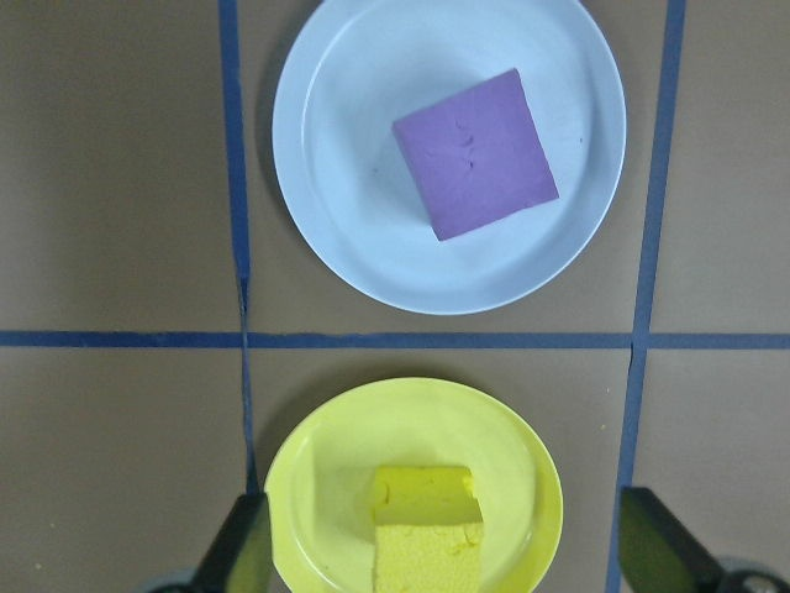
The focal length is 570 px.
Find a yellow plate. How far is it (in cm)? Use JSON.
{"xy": [320, 457], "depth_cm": 37.0}
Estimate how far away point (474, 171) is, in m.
0.27
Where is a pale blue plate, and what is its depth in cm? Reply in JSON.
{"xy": [358, 147], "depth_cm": 32.1}
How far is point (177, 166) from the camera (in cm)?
32.6
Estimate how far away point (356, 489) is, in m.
0.38
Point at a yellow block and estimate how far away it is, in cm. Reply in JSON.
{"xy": [426, 525], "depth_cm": 31.4}
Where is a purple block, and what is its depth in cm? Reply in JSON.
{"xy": [474, 155], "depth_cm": 26.8}
